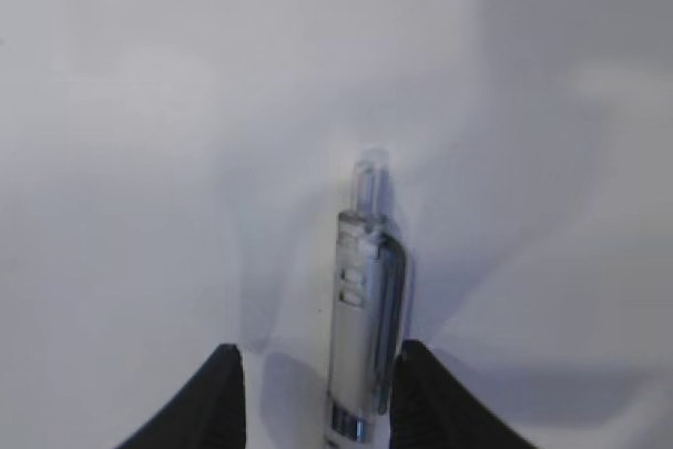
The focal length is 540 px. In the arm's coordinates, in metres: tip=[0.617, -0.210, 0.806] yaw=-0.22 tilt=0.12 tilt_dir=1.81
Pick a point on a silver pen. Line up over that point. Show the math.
Silver pen: at (360, 366)
Going straight down, the gripper lands at: (316, 336)
Offset right in the image ~ 0.010 m
Offset up in the image ~ -0.002 m
Image right, in the arm's axes = (cos(yaw), sin(yaw)) = (cos(-0.22), sin(-0.22)) = (0.976, -0.218)
Image up, in the arm's axes = (-sin(yaw), cos(yaw)) = (0.218, 0.976)
Move = offset right * image right + offset up * image up = 0.010 * (0.976, -0.218) + (-0.002) * (0.218, 0.976) = (0.009, -0.004) m
Target = tip + move = (0.617, -0.210) + (0.009, -0.004) = (0.626, -0.214) m
Distance to move = sqrt(0.009**2 + (-0.004)**2) = 0.010 m
Lined up already (within 0.02 m)? 0.010 < 0.02, so yes
